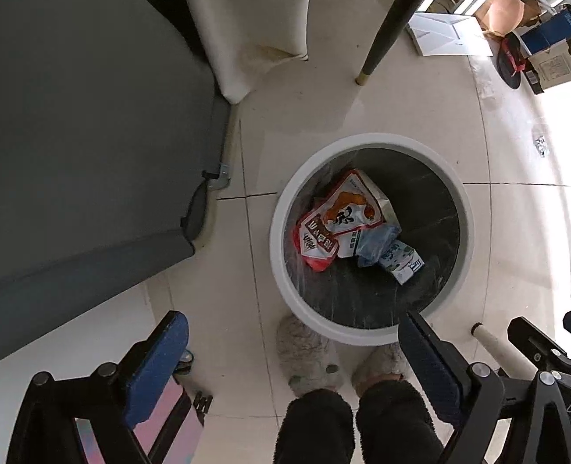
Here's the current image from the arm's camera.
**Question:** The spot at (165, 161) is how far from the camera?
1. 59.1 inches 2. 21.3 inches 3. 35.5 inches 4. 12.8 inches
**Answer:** 4.

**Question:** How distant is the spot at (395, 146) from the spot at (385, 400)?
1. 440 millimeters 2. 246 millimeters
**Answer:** 1.

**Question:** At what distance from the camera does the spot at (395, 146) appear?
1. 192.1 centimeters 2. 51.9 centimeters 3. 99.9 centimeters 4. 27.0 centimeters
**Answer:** 4.

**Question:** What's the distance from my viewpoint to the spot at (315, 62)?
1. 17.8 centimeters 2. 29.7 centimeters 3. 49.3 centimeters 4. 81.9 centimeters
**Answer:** 3.

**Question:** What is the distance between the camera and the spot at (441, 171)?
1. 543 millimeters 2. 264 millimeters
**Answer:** 2.

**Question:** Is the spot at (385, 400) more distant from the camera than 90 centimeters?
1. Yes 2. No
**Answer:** 2.

